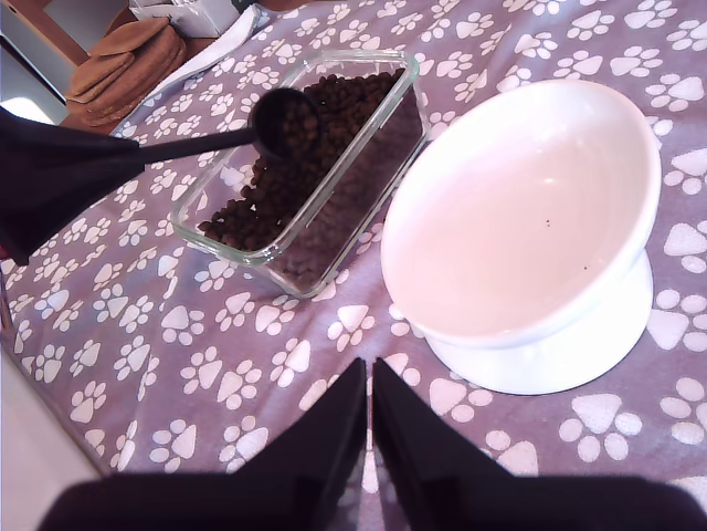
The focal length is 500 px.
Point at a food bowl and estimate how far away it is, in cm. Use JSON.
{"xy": [519, 224], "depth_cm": 24.8}
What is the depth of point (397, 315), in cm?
29.8
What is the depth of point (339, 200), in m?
0.314
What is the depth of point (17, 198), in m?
0.244
